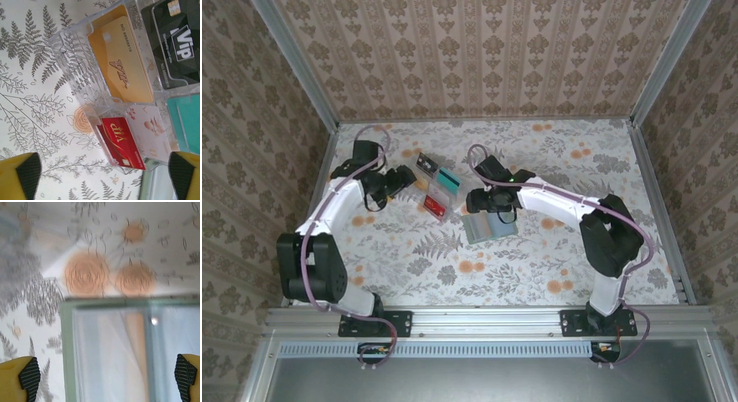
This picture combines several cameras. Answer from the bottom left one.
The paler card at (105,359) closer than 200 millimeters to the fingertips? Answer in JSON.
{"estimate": true}

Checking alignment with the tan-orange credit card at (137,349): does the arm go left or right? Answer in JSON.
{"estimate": "right"}

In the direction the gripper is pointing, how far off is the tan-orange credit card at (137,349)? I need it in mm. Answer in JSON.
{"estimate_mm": 60}

